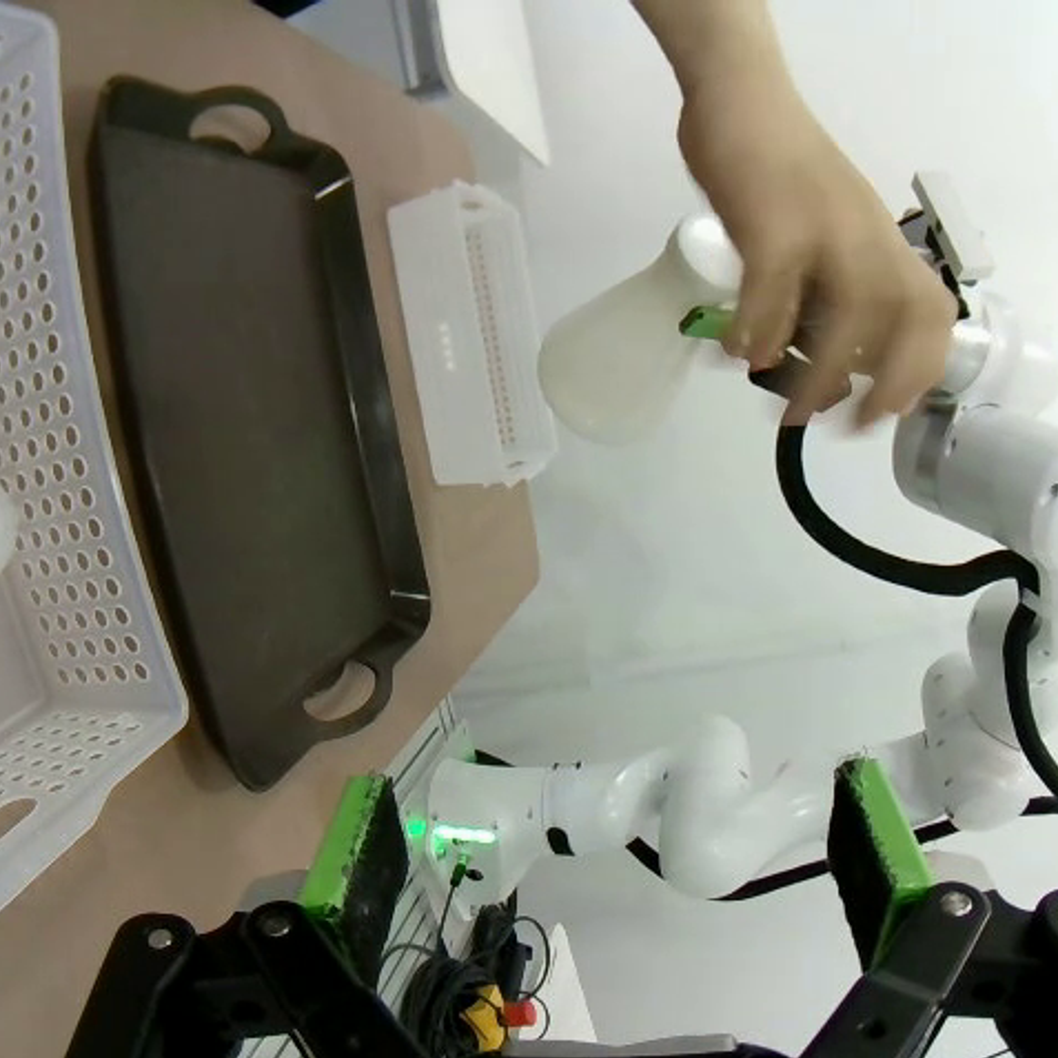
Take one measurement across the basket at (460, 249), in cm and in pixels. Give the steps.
Actual span: about 27.7 cm
Opposite edges: (448, 186), (496, 481)
Span in pixels = sqrt((496 - 448)^2 + (481 - 186)^2) = 299 px
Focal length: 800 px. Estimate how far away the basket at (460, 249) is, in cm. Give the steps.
Distance from the camera = focal length * actual span / span in pixels = 800 * 27.7 / 299 = 74.1 cm
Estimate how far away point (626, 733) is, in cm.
185.7
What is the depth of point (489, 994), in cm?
96.2
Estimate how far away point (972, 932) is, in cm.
8.5
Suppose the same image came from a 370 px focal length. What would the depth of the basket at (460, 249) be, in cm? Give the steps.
Distance from the camera = focal length * actual span / span in pixels = 370 * 27.7 / 299 = 34.3 cm
